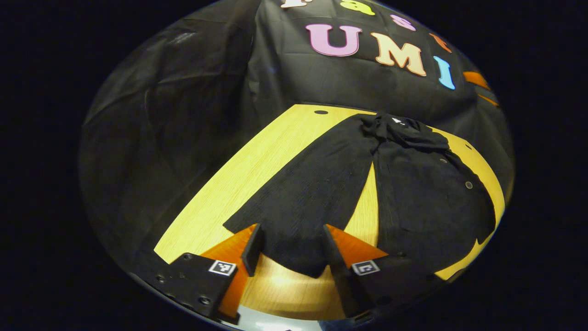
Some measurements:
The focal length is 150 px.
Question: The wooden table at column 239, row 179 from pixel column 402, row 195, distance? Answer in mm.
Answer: 233 millimetres

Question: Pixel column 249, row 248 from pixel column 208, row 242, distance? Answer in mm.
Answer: 72 millimetres

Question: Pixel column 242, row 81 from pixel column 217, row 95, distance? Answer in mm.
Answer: 218 millimetres

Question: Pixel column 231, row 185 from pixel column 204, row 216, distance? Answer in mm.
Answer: 65 millimetres

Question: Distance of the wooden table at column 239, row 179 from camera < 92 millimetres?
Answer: No

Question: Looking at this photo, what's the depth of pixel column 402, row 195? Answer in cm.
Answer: 15.2 centimetres

